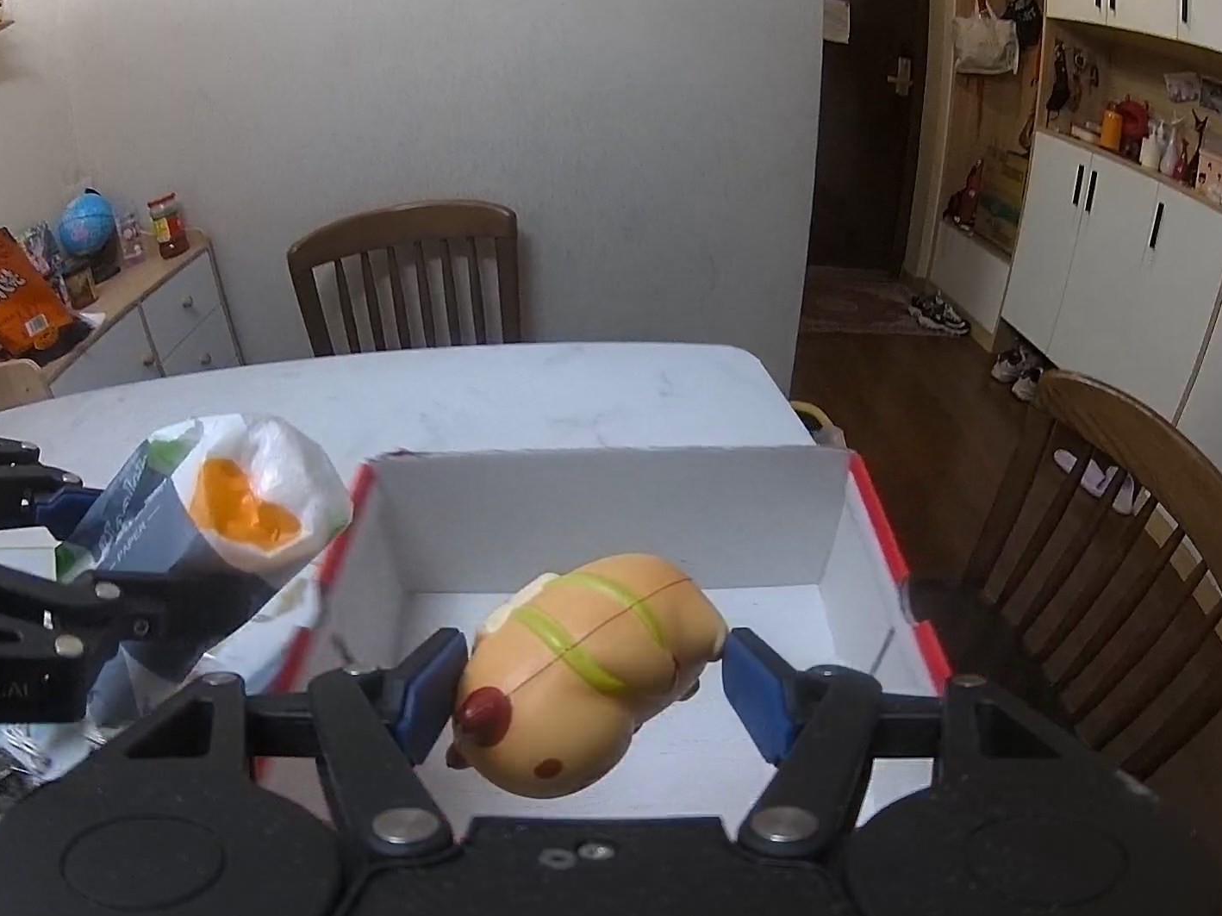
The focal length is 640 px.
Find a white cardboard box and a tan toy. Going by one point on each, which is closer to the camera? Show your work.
White cardboard box: pixel (772, 529), depth ≈ 37.6 cm
Tan toy: pixel (595, 646), depth ≈ 12.7 cm
Depths: 12.7 < 37.6
Answer: tan toy
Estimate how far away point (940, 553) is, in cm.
146.5
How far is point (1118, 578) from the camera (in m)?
1.280
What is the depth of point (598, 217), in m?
1.195
